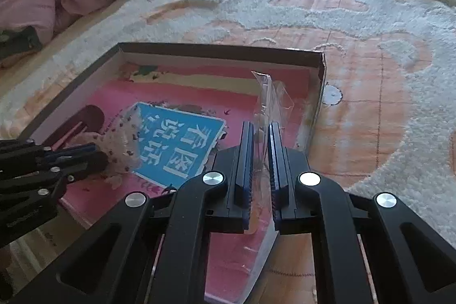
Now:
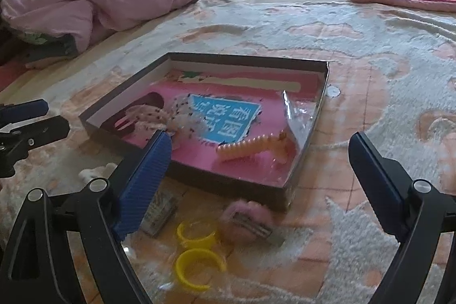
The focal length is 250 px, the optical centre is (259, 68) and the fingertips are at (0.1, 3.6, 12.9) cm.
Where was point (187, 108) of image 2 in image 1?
[130, 127]
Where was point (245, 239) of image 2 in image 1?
out of view
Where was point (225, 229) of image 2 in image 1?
out of view
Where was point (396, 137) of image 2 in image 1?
[423, 175]
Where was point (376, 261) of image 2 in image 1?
out of view
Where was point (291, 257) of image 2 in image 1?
out of view
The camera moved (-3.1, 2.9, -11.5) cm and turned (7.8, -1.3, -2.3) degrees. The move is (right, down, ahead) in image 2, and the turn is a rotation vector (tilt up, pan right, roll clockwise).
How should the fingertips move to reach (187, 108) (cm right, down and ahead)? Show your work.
Match in image 1: (130, 127)
Lens distortion: too large to triangulate
Estimated depth ≈ 30.0 cm
Right of the camera ≈ -9.0 cm
Down from the camera ≈ 5.0 cm
Offset = (right, down, depth) − fingertips = (-9.0, 5.0, 30.0) − (0.1, 3.6, 12.9) = (-9.1, 1.4, 17.1) cm
Would closing now pinch that exact spot? no
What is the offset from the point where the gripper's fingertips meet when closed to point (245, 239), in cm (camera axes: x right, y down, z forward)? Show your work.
Match in image 1: out of view, so can't triangulate
Estimated depth ≈ 15.3 cm
Right of the camera ≈ -1.0 cm
Down from the camera ≈ 12.7 cm
Offset = (right, down, depth) − fingertips = (-1.0, 12.7, 15.3) − (0.1, 3.6, 12.9) = (-1.1, 9.1, 2.4) cm
Would closing now pinch that exact spot? no
